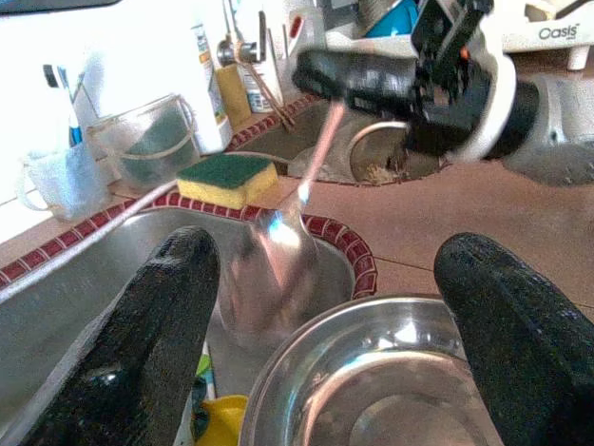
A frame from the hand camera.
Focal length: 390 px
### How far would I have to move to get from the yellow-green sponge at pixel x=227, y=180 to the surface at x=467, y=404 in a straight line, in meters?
0.303 meters

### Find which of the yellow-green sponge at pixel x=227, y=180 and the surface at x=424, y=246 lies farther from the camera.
the yellow-green sponge at pixel x=227, y=180

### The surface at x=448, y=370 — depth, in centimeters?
20.0 centimeters

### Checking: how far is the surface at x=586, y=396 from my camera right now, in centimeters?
5.6 centimeters

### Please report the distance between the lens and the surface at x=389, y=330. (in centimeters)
21.4 centimeters

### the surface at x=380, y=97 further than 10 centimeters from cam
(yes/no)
yes

